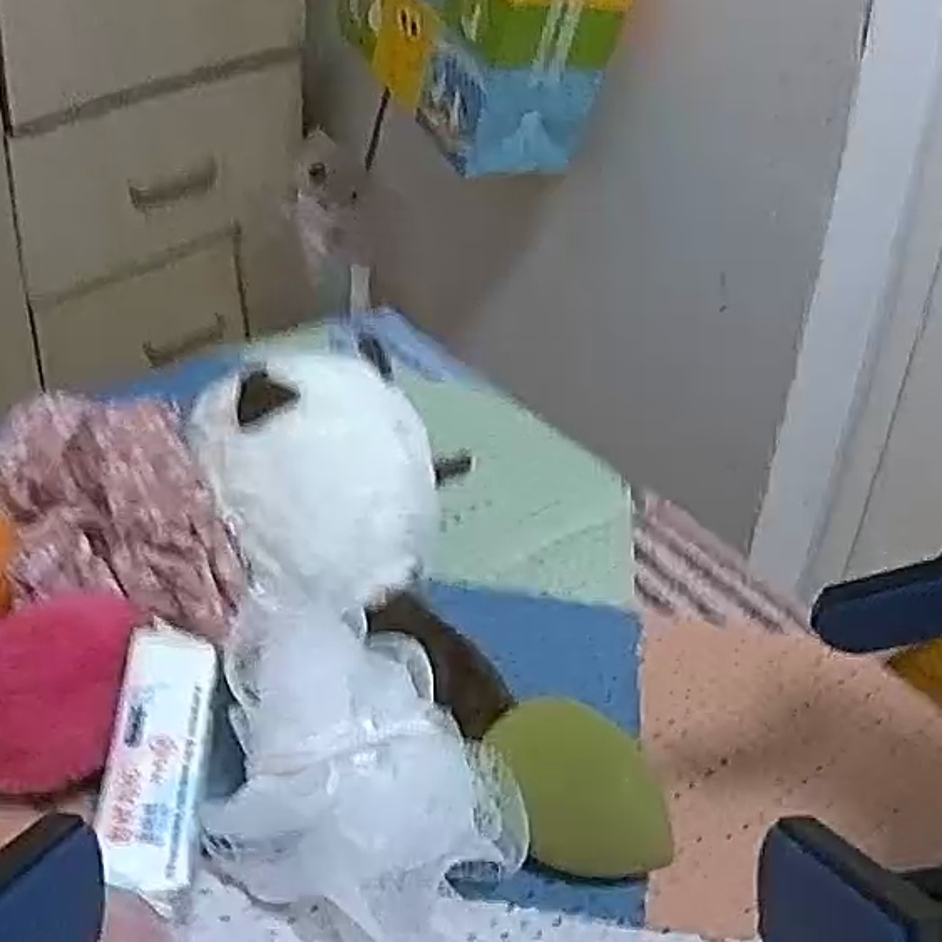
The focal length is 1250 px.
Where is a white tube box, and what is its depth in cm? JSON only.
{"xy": [156, 775], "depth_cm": 28.1}
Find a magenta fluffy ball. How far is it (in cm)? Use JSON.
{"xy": [39, 691], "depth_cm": 30.3}
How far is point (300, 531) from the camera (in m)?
0.350
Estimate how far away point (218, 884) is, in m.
0.307
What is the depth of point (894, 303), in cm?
89.3
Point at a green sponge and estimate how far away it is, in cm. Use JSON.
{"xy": [583, 792], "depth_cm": 29.7}
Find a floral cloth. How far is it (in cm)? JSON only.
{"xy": [114, 482], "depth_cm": 35.3}
